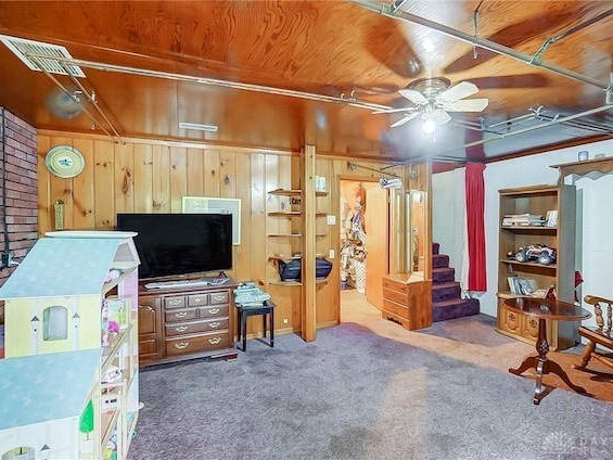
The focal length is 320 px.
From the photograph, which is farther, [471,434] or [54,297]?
[471,434]

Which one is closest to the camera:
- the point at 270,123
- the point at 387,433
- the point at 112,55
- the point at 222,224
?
the point at 112,55

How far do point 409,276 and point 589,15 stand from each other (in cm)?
365

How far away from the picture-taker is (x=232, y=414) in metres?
2.44

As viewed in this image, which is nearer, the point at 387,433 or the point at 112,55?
the point at 112,55

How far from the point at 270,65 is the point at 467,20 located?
108 centimetres

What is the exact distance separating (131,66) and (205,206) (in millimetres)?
2009

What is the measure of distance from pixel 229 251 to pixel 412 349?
235cm

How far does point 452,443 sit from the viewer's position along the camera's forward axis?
206cm

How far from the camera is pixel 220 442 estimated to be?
215 cm

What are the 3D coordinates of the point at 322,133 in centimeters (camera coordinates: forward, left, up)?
(339, -17, 101)

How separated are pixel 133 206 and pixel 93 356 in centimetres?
247

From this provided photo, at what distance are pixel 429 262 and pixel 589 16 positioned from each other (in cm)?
324

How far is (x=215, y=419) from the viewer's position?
239 centimetres

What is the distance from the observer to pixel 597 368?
306 cm

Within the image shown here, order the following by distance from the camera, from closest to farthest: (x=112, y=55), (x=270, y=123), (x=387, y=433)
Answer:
(x=112, y=55), (x=387, y=433), (x=270, y=123)

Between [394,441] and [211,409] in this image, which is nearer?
[394,441]

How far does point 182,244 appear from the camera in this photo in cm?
344

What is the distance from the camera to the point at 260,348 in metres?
3.70

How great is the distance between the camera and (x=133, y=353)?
2297 millimetres

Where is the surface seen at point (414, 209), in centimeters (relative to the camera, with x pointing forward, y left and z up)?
(476, -162, 30)

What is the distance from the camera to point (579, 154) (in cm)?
366

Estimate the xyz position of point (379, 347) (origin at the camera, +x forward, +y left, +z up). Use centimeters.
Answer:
(369, -84, -135)
